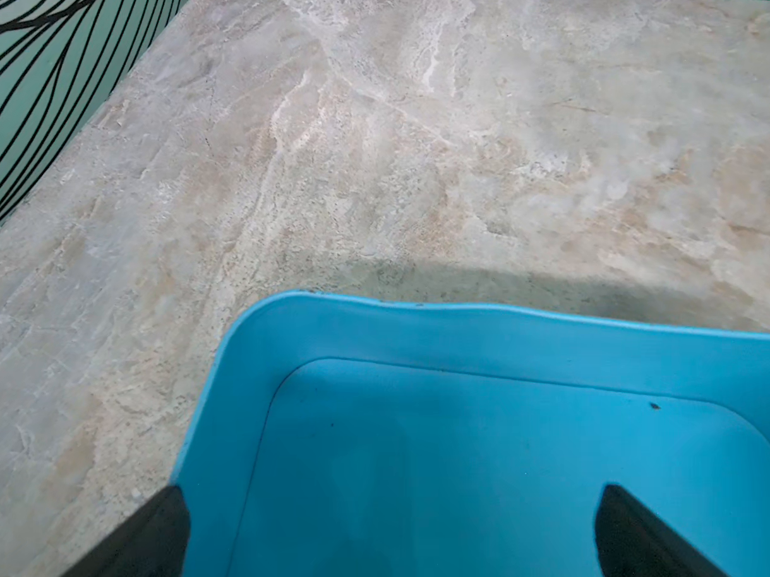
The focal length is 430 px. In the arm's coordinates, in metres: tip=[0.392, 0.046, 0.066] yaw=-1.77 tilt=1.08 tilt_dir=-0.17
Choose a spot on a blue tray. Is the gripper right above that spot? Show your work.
Blue tray: pixel (405, 450)
Spot straight below the gripper: (395, 532)
Error right in the picture ≈ 0.004 m
Error up in the picture ≈ 0.023 m
Picture right, in the arm's axes = (cos(yaw), sin(yaw)) = (cos(-1.77), sin(-1.77)) = (-0.198, -0.980)
Picture up, in the arm's axes = (-sin(yaw), cos(yaw)) = (0.980, -0.198)
Move = error right · picture right + error up · picture up = 0.004 · (-0.198, -0.980) + 0.023 · (0.980, -0.198) = (0.022, -0.008) m
New position = tip + move = (0.392, 0.046) + (0.022, -0.008) = (0.414, 0.038) m
Distance to move = √(0.022² + (-0.008)²) = 0.023 m
Lined up (within 0.02 m)? 0.023 ≥ 0.02, so no
